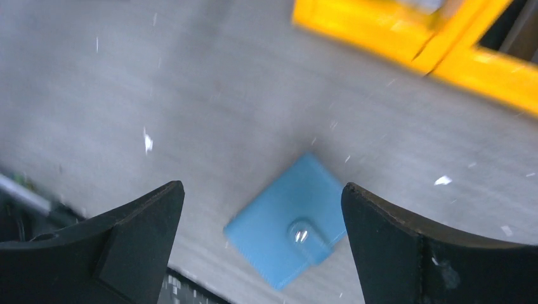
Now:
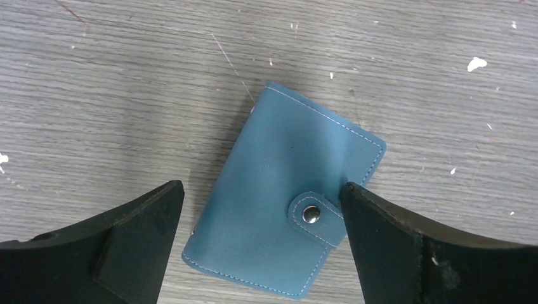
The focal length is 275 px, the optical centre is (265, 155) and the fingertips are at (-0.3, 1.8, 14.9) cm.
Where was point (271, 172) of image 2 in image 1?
[285, 205]
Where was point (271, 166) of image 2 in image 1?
[287, 201]
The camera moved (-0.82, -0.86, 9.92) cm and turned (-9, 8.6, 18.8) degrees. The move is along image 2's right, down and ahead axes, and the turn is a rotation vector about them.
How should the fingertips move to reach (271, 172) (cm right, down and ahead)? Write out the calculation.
Match in image 1: (285, 205)
Lens distortion: too large to triangulate
Estimated depth: about 13.9 cm
Right of the camera = (x - centre x) * depth / focal length = (271 - 265) * 13.9 / 275 = 0.3 cm
Down from the camera = (y - centre y) * depth / focal length = (172 - 155) * 13.9 / 275 = 0.9 cm
Offset = (right, down, depth) - fingertips = (0.3, 0.9, 13.9) - (-0.3, 1.8, 14.9) = (0.6, -0.9, -1.0) cm
Would the fingertips close on that exact spot? maybe
